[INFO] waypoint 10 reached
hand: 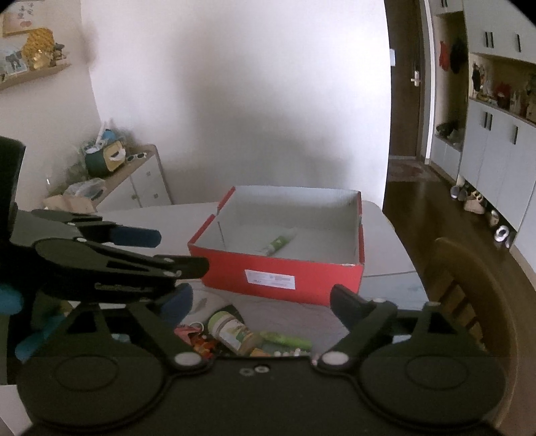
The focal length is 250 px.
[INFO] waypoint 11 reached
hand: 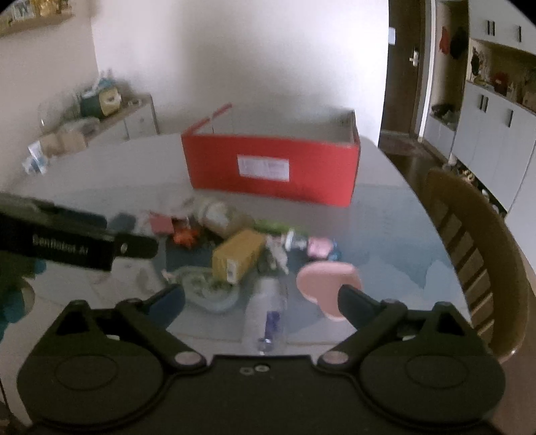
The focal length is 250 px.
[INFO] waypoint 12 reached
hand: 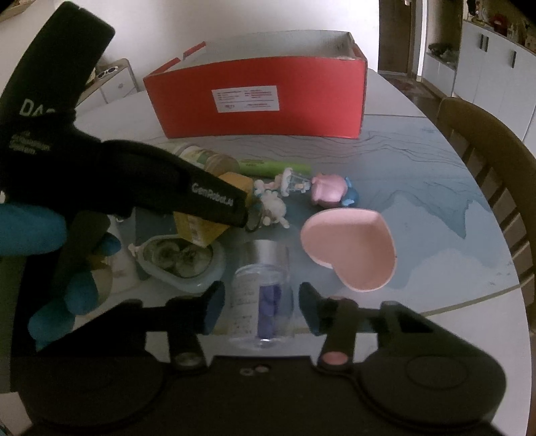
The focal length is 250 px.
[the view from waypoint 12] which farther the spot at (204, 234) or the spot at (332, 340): spot at (204, 234)
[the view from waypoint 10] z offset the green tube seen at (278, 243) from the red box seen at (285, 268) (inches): 6.1
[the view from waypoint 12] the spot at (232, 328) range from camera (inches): 5.0
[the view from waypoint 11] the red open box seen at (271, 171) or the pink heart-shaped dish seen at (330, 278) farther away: red open box
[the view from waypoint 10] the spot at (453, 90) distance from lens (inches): 70.7
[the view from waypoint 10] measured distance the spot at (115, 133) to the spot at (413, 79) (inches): 112.1
